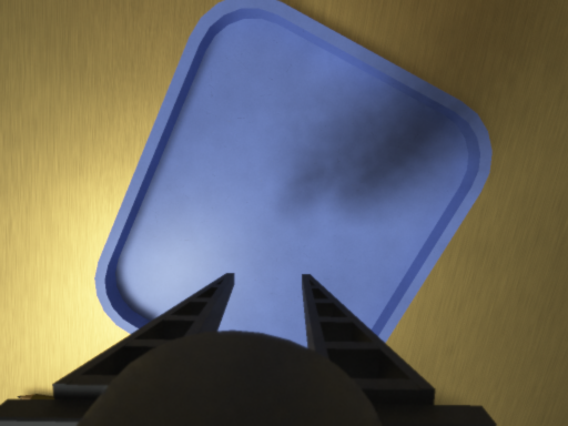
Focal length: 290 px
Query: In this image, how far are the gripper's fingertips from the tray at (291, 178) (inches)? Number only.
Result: 3.3
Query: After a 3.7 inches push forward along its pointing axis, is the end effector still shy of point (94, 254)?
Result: No
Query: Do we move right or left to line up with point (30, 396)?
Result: left
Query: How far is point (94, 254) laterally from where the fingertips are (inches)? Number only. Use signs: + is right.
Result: -5.6
